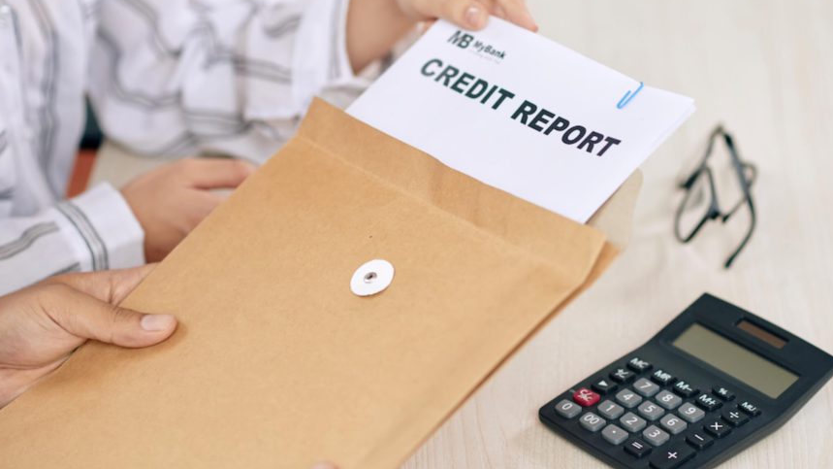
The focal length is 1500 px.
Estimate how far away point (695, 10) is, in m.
1.624
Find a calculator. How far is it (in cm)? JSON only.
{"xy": [690, 396], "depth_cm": 110.0}
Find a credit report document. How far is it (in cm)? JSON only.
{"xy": [523, 113], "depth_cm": 110.8}
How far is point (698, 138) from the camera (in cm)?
142.7
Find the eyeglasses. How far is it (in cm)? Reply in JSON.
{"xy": [710, 195], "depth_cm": 135.6}
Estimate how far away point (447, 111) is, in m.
1.125
